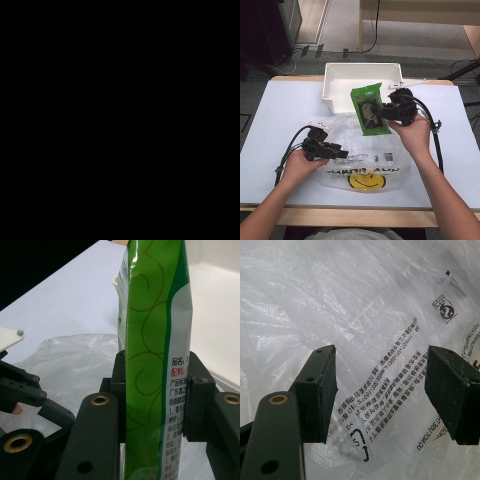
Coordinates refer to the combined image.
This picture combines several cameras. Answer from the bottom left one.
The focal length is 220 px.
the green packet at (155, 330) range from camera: 6.8 cm
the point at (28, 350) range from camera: 37.6 cm
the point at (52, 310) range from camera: 42.0 cm
